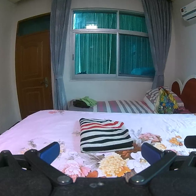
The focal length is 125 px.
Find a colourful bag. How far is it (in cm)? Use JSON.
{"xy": [165, 101], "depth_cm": 159.5}
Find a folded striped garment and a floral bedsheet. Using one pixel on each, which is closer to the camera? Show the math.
Folded striped garment: pixel (104, 136), depth ≈ 52.8 cm
Floral bedsheet: pixel (37, 126), depth ≈ 61.6 cm
Comparison: 52.8 < 61.6
Closer to the camera: folded striped garment
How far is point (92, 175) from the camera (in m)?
0.34
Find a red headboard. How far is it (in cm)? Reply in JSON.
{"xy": [194, 96], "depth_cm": 144.0}
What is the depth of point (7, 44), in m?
1.58
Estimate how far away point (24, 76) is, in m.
1.96
